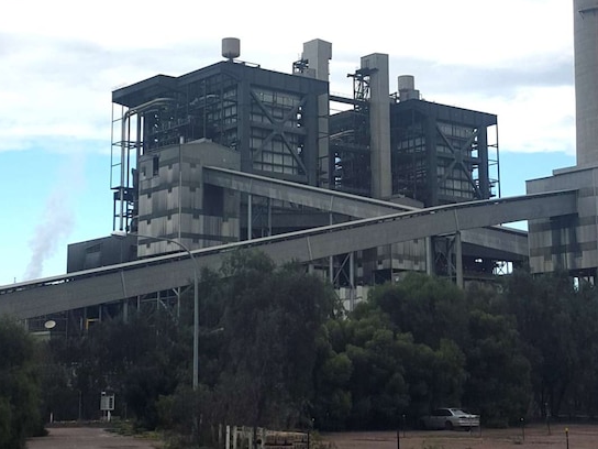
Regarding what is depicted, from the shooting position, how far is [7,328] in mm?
37693

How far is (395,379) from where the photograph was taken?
63.3 metres

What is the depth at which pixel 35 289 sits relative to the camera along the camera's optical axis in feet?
226

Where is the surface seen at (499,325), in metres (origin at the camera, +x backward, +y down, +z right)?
(-70.50, 7.37, 14.69)

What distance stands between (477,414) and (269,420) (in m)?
30.9

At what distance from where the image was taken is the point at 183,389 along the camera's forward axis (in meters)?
44.0

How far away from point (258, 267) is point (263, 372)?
32.1 ft

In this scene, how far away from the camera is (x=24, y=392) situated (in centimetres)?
3789

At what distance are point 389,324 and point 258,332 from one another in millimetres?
18982

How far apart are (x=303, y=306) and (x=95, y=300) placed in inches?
949

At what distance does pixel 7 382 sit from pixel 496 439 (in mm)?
26178

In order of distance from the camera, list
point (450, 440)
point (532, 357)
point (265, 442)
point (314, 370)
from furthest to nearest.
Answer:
point (532, 357) > point (314, 370) > point (450, 440) > point (265, 442)

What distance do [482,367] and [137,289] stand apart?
25.7 m

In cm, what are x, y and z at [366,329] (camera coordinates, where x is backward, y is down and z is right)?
(-6523, 707, 456)

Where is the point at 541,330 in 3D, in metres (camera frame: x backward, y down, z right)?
(-75.40, 8.33, 19.01)

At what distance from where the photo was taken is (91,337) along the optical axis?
7304 cm

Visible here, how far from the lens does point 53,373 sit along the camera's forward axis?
2889 inches

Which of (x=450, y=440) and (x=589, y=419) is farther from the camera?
(x=589, y=419)

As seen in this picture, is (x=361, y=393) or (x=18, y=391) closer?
(x=18, y=391)

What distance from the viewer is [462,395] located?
226ft

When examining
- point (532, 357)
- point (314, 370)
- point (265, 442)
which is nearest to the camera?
point (265, 442)

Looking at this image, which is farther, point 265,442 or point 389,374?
point 389,374

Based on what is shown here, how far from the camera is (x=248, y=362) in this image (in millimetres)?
48916
